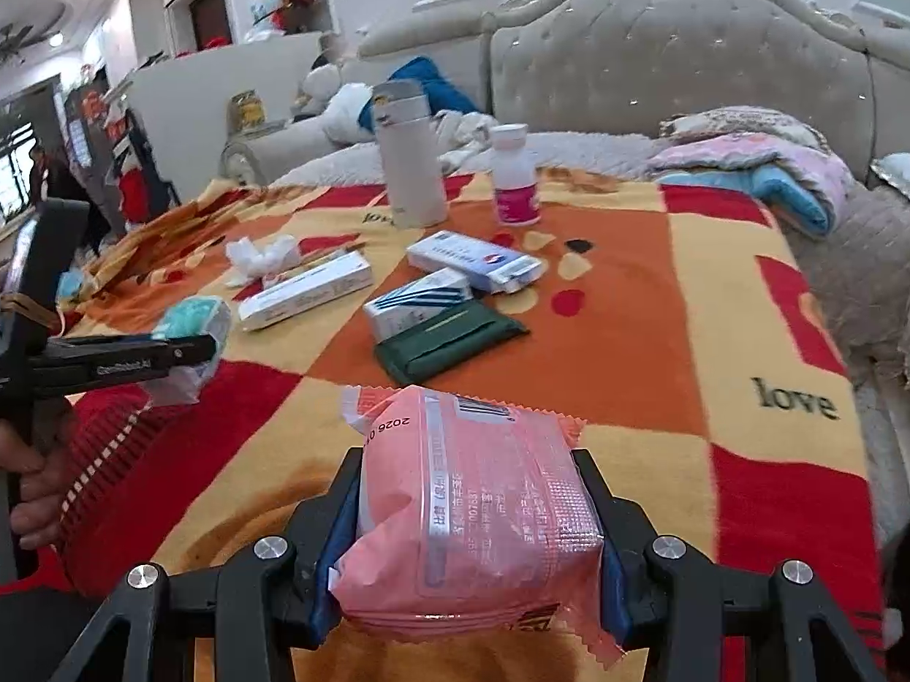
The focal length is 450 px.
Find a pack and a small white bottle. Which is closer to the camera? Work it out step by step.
Pack: pixel (194, 318), depth ≈ 27.2 cm
Small white bottle: pixel (515, 179), depth ≈ 43.8 cm
Comparison: 27.2 < 43.8
Closer: pack
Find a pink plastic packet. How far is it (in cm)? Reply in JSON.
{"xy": [479, 515], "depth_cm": 8.4}
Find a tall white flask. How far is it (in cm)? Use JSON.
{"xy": [409, 157], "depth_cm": 46.0}
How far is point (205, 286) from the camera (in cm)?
48.4
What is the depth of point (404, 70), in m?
1.680
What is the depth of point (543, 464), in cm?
10.3
